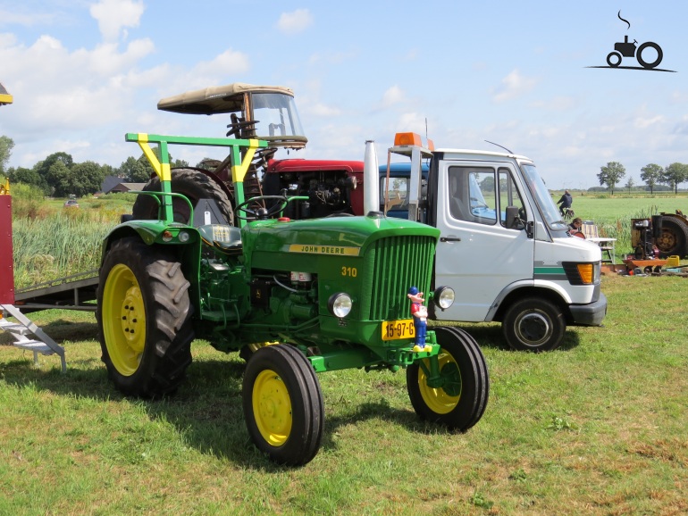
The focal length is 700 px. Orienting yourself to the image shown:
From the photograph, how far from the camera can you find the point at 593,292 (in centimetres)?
737

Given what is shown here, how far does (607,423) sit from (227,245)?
3178 millimetres

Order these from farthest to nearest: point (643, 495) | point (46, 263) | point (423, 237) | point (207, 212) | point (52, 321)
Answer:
point (46, 263)
point (52, 321)
point (207, 212)
point (423, 237)
point (643, 495)

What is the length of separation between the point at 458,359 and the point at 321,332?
3.12 feet

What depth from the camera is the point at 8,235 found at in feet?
21.2

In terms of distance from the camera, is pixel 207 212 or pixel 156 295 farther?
pixel 207 212

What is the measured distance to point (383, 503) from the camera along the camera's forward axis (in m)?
3.60

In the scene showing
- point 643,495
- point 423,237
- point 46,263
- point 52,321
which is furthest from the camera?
point 46,263

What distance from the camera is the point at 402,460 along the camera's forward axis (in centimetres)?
423

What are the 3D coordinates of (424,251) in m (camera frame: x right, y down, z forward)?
(0.53, -0.04, 4.56)

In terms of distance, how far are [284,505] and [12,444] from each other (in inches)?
77.3

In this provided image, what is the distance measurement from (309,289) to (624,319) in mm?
5909

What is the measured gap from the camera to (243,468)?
4074 mm

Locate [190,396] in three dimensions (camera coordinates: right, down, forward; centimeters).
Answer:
(-121, 110, 556)

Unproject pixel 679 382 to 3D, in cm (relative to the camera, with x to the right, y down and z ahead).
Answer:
(289, 107, 604)

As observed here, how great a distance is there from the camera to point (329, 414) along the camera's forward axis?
5102mm

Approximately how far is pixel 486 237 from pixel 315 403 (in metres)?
3.97

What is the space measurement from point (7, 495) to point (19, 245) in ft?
33.1

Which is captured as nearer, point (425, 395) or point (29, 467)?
point (29, 467)

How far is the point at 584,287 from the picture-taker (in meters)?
7.27

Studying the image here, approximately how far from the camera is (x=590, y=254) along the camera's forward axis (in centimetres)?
725

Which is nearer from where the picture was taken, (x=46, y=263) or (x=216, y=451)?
(x=216, y=451)

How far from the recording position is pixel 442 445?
178 inches
